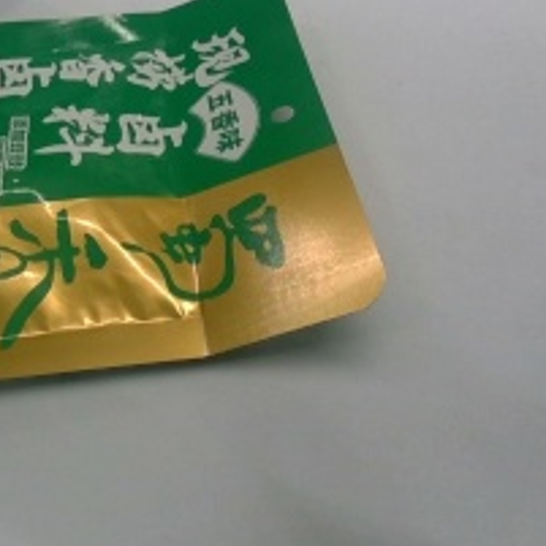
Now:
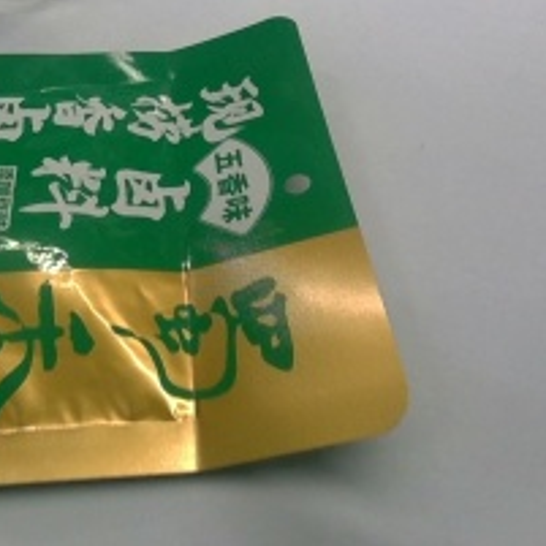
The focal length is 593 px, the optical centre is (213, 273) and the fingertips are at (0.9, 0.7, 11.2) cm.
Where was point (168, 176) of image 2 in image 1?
[166, 118]
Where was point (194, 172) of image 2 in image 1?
[189, 113]
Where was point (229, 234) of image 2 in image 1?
[223, 162]
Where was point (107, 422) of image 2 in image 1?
[122, 322]
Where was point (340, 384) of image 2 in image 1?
[326, 274]
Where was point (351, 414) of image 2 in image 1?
[336, 296]
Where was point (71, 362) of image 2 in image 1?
[88, 275]
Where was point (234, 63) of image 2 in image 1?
[221, 17]
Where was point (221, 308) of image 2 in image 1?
[218, 223]
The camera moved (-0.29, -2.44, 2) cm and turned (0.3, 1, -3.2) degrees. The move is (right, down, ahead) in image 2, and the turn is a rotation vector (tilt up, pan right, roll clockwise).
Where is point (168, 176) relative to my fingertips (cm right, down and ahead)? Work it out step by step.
In image 1: (166, 118)
Lens distortion: small
With the camera's turn undone = (166, 118) rotated by (-0.3, -1, 3.2) degrees = (164, 118)
Parallax in y = 118 - 176 = -58 px
Pixels from centre = 118 - 273 = -155 px
Depth = (focal length * move down - pixels from centre * move ahead) / parallax = (593 * (-2.44) - (-155) * 2) / (-58) = (-1446.92 - (-310)) / (-58) = -1136.92 / (-58) = 19.6 cm
Right of the camera = (x - centre x) * depth / focal length = (168 - 213) * 19.6 / 593 = -1.5 cm
Down from the camera = (y - centre y) * depth / focal length = (176 - 273) * 19.6 / 593 = -3.2 cm
Offset = (right, down, depth) - fingertips = (-1.5, -3.2, 19.6) - (0.9, 0.7, 11.2) = (-2.4, -3.9, 8.4) cm
Would the fingertips close on that exact spot? no
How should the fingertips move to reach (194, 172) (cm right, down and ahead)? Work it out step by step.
In image 1: (189, 113)
Lens distortion: small
With the camera's turn undone = (189, 113) rotated by (-0.3, -1, 3.2) degrees = (188, 115)
Parallax in y = 115 - 172 = -57 px
Pixels from centre = 115 - 273 = -158 px
Depth = (focal length * move down - pixels from centre * move ahead) / parallax = (593 * (-2.44) - (-158) * 2) / (-57) = (-1446.92 - (-316)) / (-57) = -1130.92 / (-57) = 19.8 cm
Right of the camera = (x - centre x) * depth / focal length = (194 - 213) * 19.8 / 593 = -0.6 cm
Down from the camera = (y - centre y) * depth / focal length = (172 - 273) * 19.8 / 593 = -3.4 cm
Offset = (right, down, depth) - fingertips = (-0.6, -3.4, 19.8) - (0.9, 0.7, 11.2) = (-1.5, -4.1, 8.6) cm
Would the fingertips close on that exact spot? no
